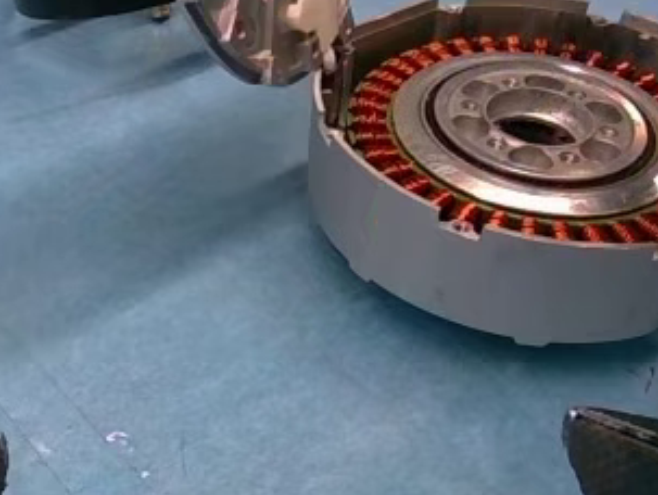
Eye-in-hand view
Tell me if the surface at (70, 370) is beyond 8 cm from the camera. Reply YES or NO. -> YES
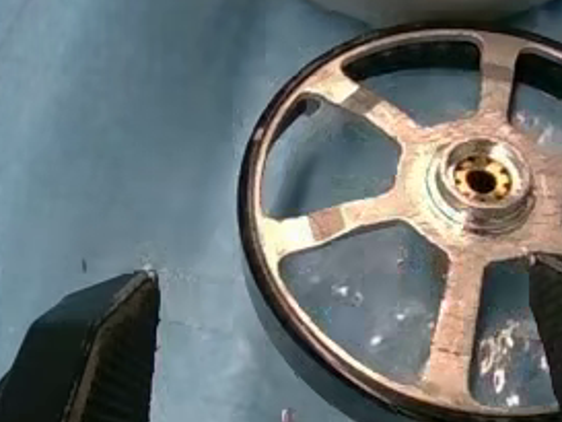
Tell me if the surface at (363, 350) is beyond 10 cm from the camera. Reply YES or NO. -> YES
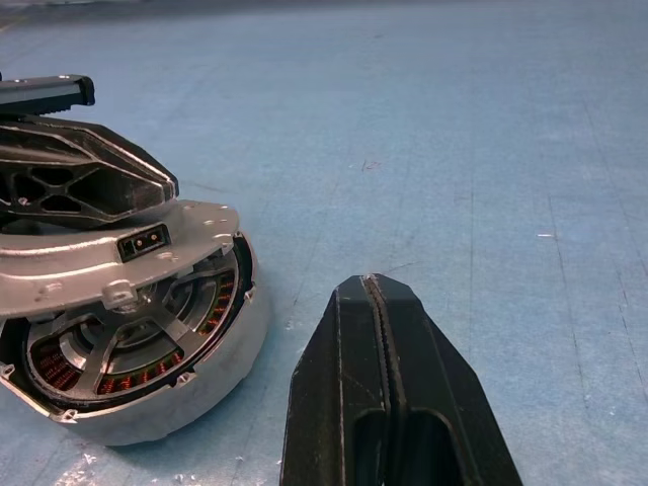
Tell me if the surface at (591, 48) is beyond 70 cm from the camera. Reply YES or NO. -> NO
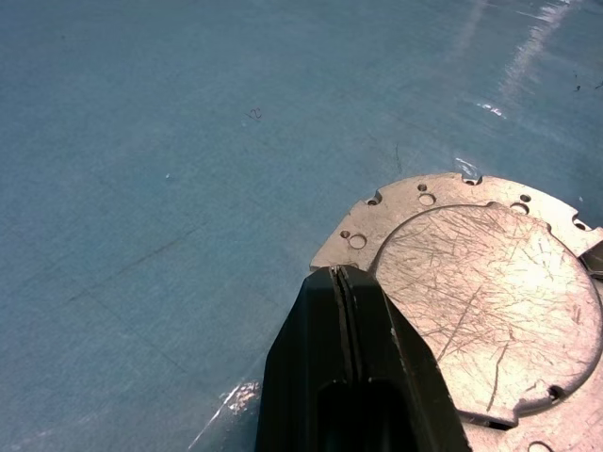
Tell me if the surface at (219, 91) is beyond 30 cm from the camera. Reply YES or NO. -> NO
